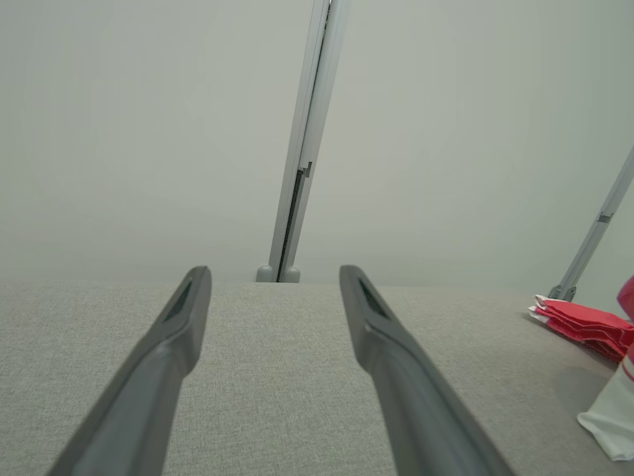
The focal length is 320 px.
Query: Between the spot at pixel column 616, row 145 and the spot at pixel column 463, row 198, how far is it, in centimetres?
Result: About 50.6 cm
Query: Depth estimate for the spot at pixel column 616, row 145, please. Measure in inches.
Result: About 38.7 in
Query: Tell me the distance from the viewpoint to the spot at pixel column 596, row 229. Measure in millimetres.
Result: About 1078 mm
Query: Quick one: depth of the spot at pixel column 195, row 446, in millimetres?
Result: About 200 mm
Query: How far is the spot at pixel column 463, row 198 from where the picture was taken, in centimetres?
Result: About 88.6 cm
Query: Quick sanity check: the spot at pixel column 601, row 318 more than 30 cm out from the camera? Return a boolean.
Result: True
